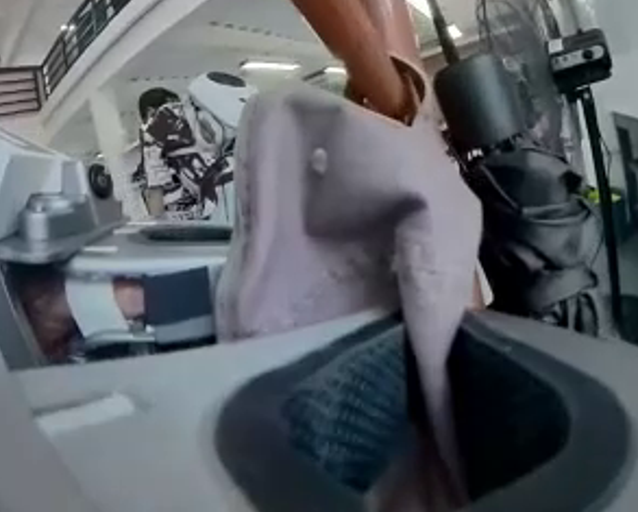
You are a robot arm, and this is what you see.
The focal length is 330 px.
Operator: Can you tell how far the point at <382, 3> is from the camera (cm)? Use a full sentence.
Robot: From where the picture was taken, the point at <382, 3> is about 11.6 centimeters away.
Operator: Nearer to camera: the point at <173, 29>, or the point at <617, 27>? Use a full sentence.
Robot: Of the point at <173, 29> and the point at <617, 27>, the lower depth value goes to the point at <617, 27>.
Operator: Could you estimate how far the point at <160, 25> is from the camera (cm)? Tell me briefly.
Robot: The point at <160, 25> is at a depth of 243.7 centimeters.
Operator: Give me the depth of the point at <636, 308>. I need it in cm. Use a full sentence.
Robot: The point at <636, 308> lies at roughly 93.8 centimeters from the camera.
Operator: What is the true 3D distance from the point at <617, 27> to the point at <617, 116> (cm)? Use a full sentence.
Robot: The straight-line distance between the point at <617, 27> and the point at <617, 116> is 59.1 centimeters.
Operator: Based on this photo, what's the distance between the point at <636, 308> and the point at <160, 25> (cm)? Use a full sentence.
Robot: Going straight from the point at <636, 308> to the point at <160, 25> covers 375.2 centimeters.
